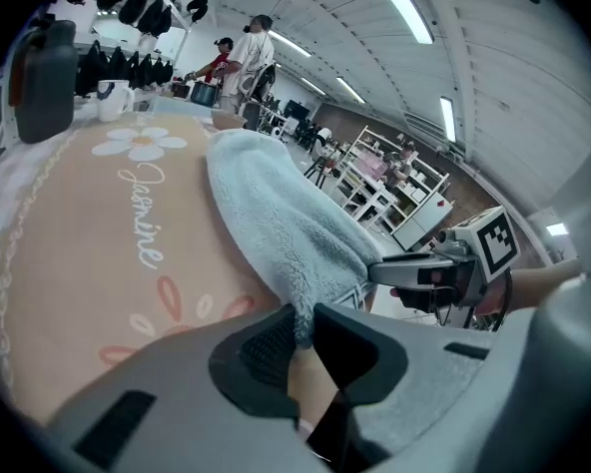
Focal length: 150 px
How far does the spot at (295, 250) lie from the point of view of this shot?
Options: 13 cm | 3 cm | 6 cm | 1 cm
13 cm
How far does the spot at (298, 222) lie from the point of view of this shot?
Options: 26 cm | 44 cm | 15 cm
15 cm
How far does the spot at (245, 302) lie from the point of view of this shot?
Options: 11 cm | 53 cm | 5 cm | 25 cm
11 cm
How far does the spot at (211, 159) lie from the point of view of this shot?
Options: 18 cm | 4 cm | 11 cm | 7 cm
18 cm
How far does the spot at (251, 226) lie from the point of view of this shot?
Options: 14 cm | 113 cm | 28 cm | 56 cm
14 cm
How far does the spot at (397, 243) lie from the point of view of this shot?
Options: 169 cm | 323 cm | 616 cm | 1178 cm
323 cm
